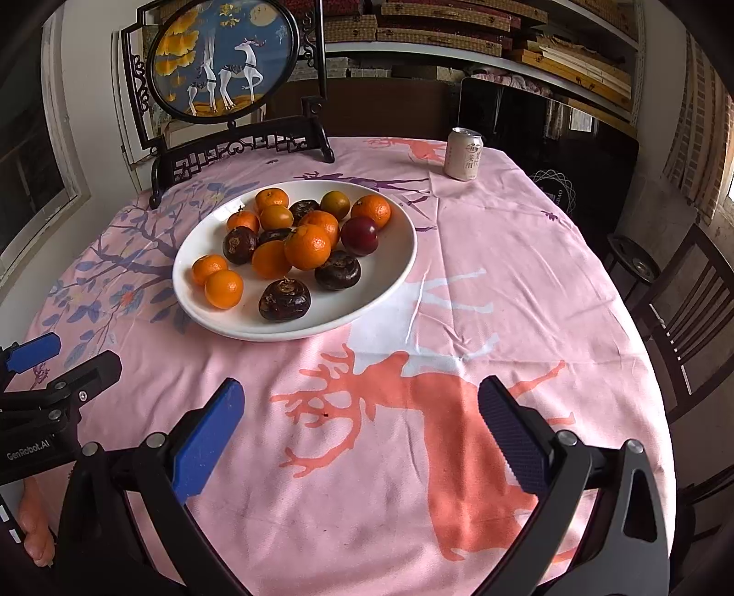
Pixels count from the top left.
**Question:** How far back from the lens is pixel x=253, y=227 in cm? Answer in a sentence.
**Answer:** The distance between the camera and pixel x=253, y=227 comes out to 29.7 cm.

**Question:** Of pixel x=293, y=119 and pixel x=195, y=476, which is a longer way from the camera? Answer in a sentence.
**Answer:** Between pixel x=293, y=119 and pixel x=195, y=476, the greater distance from the camera belongs to pixel x=293, y=119.

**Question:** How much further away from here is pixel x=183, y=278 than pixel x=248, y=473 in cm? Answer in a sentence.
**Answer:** Along the viewing axis, pixel x=183, y=278 lies beyond pixel x=248, y=473 by 8.6 cm.

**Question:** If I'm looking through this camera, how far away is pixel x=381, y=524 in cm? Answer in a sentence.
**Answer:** By my estimate, pixel x=381, y=524 is 13.0 cm from the camera.

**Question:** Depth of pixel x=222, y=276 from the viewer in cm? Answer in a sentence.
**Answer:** Relative to the camera, pixel x=222, y=276 sits at a depth of 22.4 cm.

